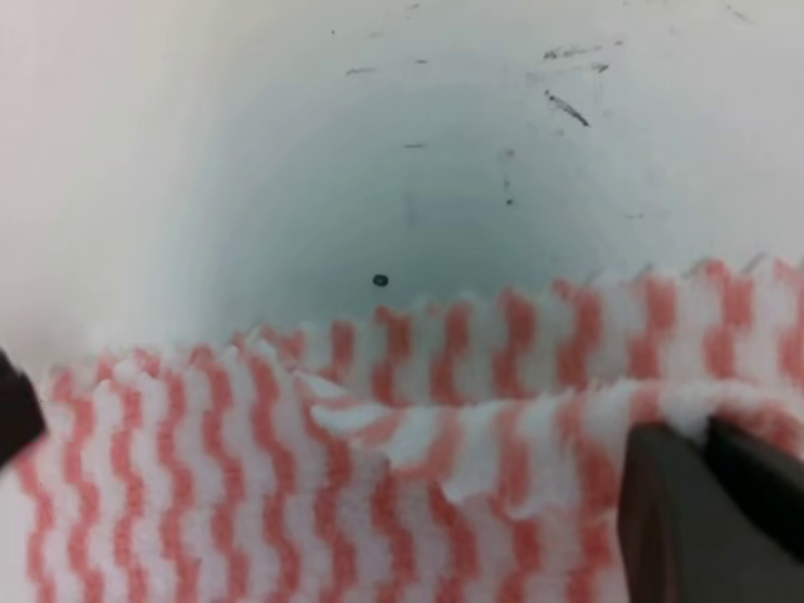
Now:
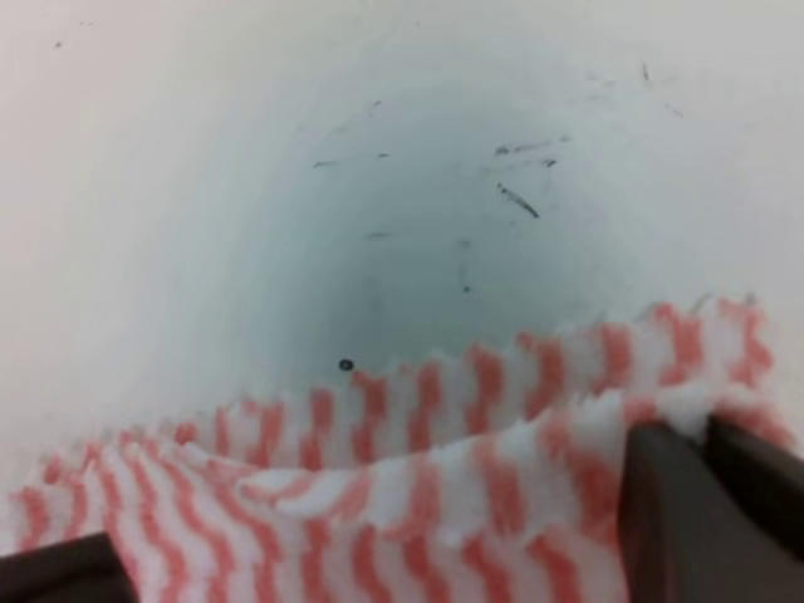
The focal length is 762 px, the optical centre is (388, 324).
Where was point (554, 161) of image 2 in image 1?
[607, 66]
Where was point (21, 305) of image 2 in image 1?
[35, 218]
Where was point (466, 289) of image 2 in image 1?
[509, 201]
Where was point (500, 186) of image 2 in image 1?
[547, 93]
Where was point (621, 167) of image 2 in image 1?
[679, 74]
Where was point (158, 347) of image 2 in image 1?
[180, 262]
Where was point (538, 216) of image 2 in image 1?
[588, 125]
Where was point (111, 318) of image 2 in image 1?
[130, 232]
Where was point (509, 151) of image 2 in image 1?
[557, 55]
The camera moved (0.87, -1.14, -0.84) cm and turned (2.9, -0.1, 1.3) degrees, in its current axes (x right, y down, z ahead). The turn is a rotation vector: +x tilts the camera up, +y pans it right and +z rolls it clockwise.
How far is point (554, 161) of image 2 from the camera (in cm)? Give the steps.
In image 1: (607, 66)
Lens distortion: small
With the camera's turn undone = (607, 66) rotated by (-2.9, 0.1, -1.3) degrees = (600, 103)
Shift in y = 103 - 161 = -58 px
Pixels from centre = 103 - 324 = -221 px
Depth = (focal length * move down - pixels from centre * move ahead) / shift = (762 * (-1.14) - (-221) * (-0.84)) / (-58) = (-868.68 - 185.64) / (-58) = -1054.32 / (-58) = 18.2 cm
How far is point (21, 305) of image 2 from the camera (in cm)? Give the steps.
In image 1: (35, 218)
Lens distortion: small
With the camera's turn undone = (35, 218) rotated by (-2.9, 0.1, -1.3) degrees = (37, 265)
Shift in y = 265 - 305 = -40 px
Pixels from centre = 265 - 324 = -59 px
Depth = (focal length * move down - pixels from centre * move ahead) / shift = (762 * (-1.14) - (-59) * (-0.84)) / (-40) = (-868.68 - 49.56) / (-40) = -918.24 / (-40) = 23.0 cm
